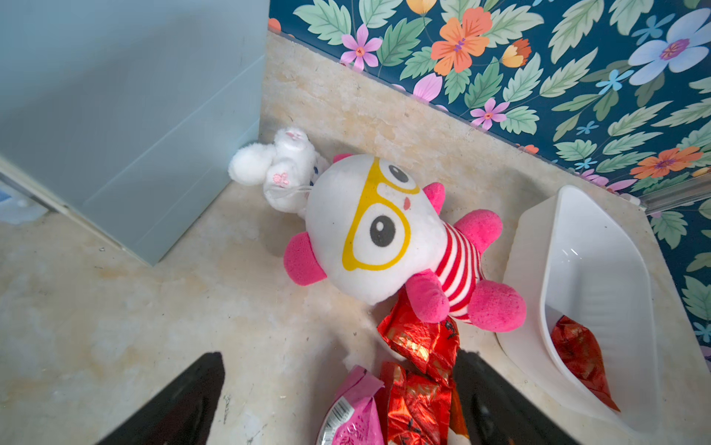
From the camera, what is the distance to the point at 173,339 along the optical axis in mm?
182

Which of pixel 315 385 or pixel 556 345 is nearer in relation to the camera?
pixel 315 385

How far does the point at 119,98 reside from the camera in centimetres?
9.0

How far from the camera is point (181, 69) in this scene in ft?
0.355

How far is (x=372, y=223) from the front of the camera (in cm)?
17.9

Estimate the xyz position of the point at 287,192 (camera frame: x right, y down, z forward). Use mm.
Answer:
(-48, -24, 207)

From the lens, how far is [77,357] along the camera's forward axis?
0.529 ft

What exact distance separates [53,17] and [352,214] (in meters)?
0.147

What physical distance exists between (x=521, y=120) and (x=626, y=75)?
0.127m

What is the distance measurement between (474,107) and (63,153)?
0.493m

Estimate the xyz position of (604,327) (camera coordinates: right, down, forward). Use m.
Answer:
(0.350, 0.130, 0.333)

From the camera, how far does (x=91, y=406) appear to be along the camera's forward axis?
15.6 centimetres

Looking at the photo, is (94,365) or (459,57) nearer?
(94,365)

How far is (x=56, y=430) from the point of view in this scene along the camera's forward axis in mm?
148

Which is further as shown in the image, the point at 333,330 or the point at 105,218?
the point at 333,330

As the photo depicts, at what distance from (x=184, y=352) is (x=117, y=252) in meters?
0.088

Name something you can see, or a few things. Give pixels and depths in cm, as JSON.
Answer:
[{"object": "plush doll", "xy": [385, 231], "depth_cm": 18.1}, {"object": "crumpled red sachet", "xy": [420, 339], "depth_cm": 21.6}]

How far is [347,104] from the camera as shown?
32.6 centimetres
